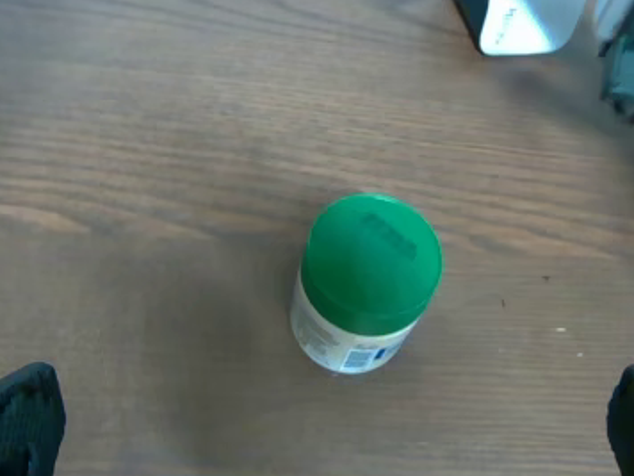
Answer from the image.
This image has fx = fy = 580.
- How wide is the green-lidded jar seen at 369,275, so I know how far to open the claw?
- 0.059 meters
